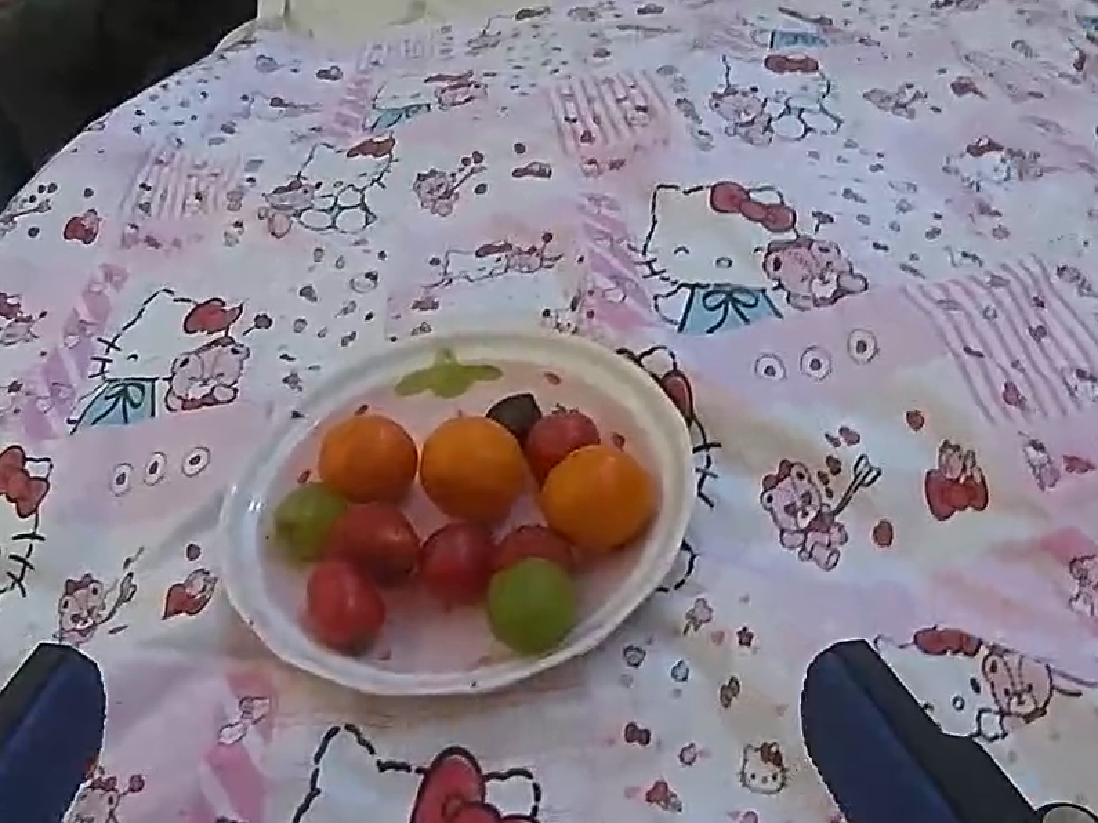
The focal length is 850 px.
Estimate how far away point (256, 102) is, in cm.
74.7
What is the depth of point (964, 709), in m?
0.22
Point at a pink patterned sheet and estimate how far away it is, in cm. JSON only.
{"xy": [1080, 377], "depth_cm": 29.6}
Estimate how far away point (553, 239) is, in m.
0.48
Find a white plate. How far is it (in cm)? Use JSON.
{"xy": [428, 651], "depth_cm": 31.4}
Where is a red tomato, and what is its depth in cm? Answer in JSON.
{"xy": [344, 608], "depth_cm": 31.3}
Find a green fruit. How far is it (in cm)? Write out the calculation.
Position in the image: (528, 601)
Opposite edges: (533, 557), (533, 653)
Apparent span = 653 - 557 = 96 px
Physical span ~ 3.4 cm
Depth = focal length * physical span / apparent span = 850 * 3.4 / 96 = 30.1 cm
